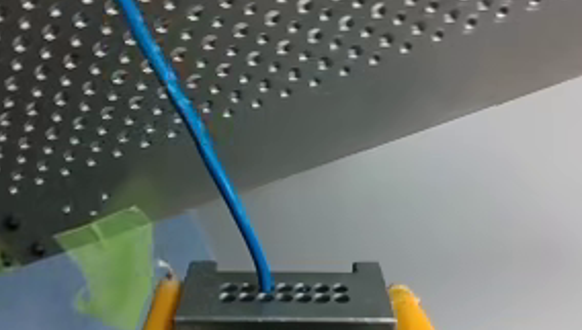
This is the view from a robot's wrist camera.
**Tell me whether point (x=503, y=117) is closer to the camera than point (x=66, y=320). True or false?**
false

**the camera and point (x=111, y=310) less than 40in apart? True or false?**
true

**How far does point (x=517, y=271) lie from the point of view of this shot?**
about 31.8in

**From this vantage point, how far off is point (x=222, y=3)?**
about 14.2in

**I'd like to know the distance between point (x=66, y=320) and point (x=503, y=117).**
about 23.6in

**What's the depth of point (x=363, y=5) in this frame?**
about 14.7in

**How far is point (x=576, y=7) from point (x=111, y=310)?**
about 14.5in

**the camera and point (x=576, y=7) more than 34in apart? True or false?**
false

